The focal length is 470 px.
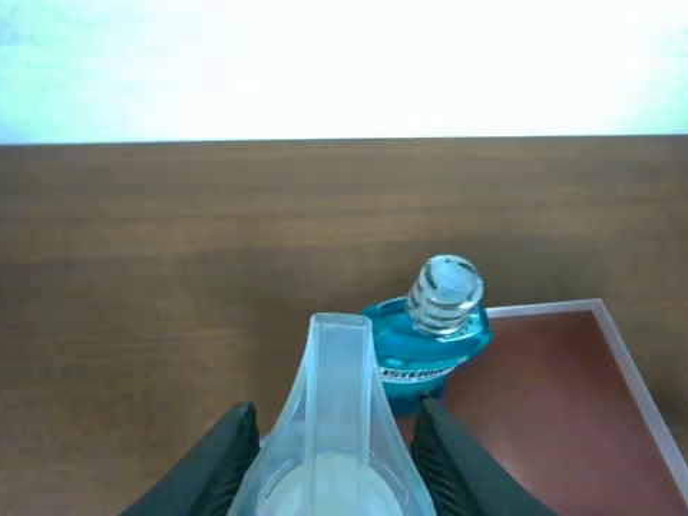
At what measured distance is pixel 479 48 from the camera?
1.504 ft

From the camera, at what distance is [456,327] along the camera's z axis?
0.787 ft

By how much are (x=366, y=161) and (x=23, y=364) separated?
1.215ft

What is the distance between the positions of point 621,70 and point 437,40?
220 mm

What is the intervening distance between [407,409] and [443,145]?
0.330 m

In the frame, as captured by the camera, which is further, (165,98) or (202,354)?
(165,98)

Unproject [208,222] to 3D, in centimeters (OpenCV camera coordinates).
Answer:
(-13.1, -3.4, 44.9)

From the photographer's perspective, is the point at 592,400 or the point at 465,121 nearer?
the point at 592,400

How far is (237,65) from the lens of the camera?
441 mm

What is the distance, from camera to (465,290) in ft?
0.734

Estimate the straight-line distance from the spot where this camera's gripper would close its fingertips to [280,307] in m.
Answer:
0.314

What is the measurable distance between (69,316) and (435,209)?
35.2 centimetres

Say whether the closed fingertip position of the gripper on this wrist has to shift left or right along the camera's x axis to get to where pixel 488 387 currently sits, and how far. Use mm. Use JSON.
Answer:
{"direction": "right", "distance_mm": 119}

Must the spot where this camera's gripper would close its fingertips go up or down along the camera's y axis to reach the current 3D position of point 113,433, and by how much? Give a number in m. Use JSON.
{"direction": "down", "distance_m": 0.093}

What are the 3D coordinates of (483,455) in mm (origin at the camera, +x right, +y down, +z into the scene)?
(21, 29, 69)

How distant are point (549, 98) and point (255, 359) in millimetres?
428

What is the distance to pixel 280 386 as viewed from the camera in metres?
0.365

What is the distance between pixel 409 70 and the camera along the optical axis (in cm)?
47.2

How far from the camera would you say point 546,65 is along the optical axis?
0.487 metres

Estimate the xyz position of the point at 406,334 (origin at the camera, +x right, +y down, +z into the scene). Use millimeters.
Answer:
(34, 41, 251)

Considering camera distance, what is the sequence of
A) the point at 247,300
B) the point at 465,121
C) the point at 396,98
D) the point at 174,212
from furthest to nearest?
1. the point at 465,121
2. the point at 396,98
3. the point at 174,212
4. the point at 247,300

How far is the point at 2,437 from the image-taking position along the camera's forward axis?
12.75 inches

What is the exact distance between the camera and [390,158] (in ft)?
1.718

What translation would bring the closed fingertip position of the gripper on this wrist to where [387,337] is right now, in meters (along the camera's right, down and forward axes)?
(0.025, 0.009, 0.159)

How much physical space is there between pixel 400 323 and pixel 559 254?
0.953ft

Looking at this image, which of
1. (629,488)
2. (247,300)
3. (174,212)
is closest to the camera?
(629,488)

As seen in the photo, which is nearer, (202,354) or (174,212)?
(202,354)
